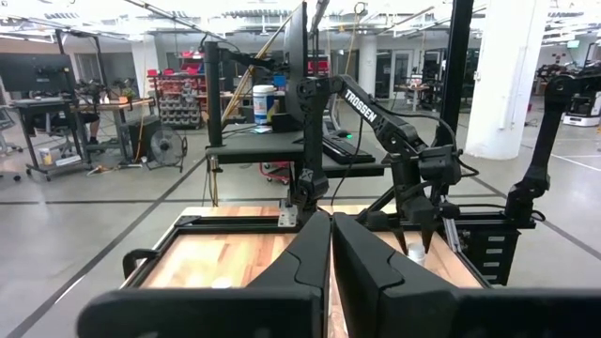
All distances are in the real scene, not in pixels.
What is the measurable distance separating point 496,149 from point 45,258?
4.377m

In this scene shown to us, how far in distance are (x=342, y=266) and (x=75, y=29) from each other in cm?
572.9

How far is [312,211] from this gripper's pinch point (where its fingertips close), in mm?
759

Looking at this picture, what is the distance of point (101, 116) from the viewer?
12.925ft

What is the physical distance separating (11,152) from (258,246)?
445.1 cm

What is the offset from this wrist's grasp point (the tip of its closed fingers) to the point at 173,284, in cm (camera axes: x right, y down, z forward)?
(-28.9, 22.4, 53.8)

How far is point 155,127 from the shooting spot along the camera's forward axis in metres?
3.654

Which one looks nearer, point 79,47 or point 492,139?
point 492,139

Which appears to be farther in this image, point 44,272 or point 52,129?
point 52,129

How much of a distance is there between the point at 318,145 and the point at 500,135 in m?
3.541

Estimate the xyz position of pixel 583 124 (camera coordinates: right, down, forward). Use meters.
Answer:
(4.373, -0.739, 4.689)

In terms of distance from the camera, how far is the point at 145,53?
4.600 m

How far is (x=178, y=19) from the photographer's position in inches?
171.02

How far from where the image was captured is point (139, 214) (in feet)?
8.362

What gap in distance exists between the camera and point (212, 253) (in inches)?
29.98

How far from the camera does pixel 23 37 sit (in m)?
4.303

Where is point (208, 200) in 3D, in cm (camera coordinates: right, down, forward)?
(-85.9, 26.1, 277.1)

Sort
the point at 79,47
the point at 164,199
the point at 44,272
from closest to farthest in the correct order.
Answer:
the point at 44,272 < the point at 164,199 < the point at 79,47

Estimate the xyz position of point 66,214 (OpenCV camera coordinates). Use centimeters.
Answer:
(-202.8, 36.6, 257.4)

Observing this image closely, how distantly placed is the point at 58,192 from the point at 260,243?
3.182m

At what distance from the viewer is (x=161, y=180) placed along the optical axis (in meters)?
3.221

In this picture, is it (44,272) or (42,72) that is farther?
(42,72)

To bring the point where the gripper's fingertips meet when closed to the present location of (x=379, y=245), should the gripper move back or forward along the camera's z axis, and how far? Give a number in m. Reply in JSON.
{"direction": "back", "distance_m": 0.033}

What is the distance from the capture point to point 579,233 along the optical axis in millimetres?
2248

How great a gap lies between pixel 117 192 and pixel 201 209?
2.525 m

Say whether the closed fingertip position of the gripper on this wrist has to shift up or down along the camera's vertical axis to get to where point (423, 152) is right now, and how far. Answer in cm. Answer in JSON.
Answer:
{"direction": "up", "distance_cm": 5.7}

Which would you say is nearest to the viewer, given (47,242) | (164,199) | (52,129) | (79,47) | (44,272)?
(44,272)
